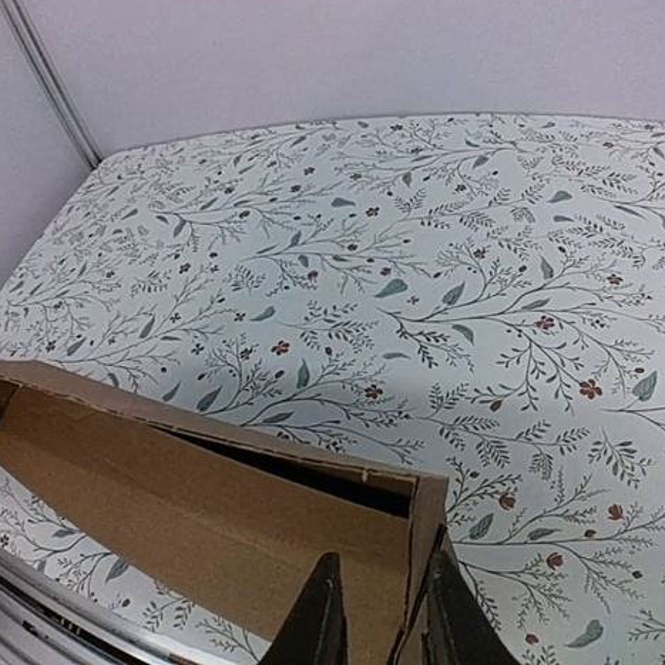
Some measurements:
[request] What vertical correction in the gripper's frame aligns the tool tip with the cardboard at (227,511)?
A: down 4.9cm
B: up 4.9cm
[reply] A
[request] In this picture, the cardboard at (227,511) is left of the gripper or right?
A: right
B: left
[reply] B
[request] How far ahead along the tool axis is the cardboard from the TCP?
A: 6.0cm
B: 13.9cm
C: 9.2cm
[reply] A
